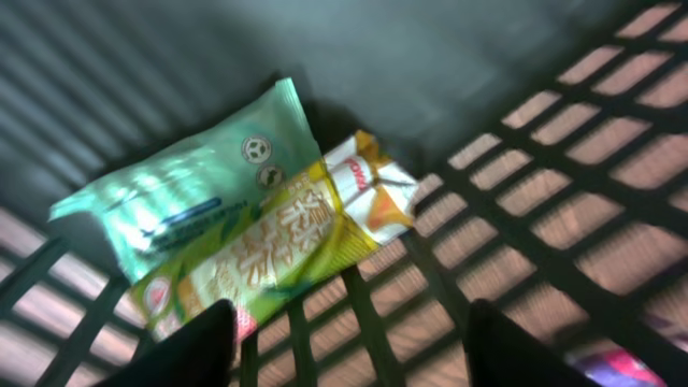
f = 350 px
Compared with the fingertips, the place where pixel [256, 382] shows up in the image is lower.
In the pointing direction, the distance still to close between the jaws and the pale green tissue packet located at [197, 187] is 84 mm.
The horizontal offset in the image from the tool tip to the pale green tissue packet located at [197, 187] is 72 mm left.
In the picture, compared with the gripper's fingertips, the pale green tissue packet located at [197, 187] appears higher.
